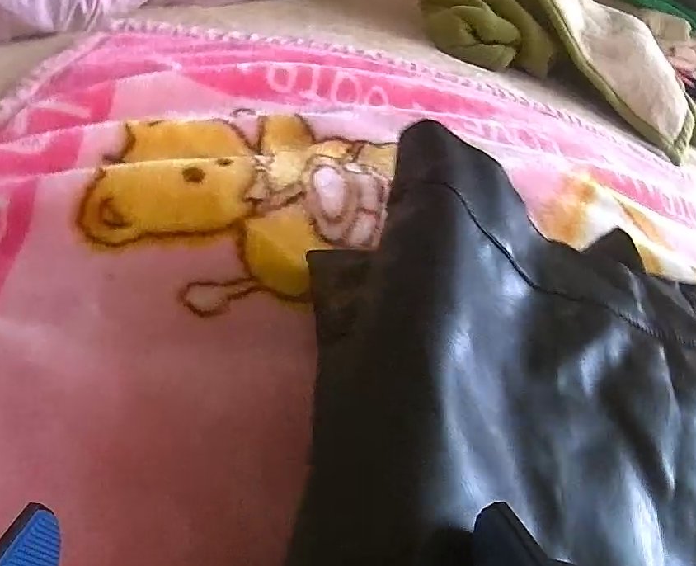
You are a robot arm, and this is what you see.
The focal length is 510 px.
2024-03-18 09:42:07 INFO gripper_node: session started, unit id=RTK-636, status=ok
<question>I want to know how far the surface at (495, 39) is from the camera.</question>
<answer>approx. 67.9 centimetres</answer>
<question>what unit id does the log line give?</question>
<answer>it's RTK-636</answer>
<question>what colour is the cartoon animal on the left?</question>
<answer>yellowish orange with brown outlines</answer>
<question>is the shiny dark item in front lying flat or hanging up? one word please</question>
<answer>flat</answer>
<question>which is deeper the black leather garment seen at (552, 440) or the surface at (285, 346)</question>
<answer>the surface at (285, 346)</answer>
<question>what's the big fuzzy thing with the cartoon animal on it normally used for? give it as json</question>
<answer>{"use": "keeping warm in bed"}</answer>
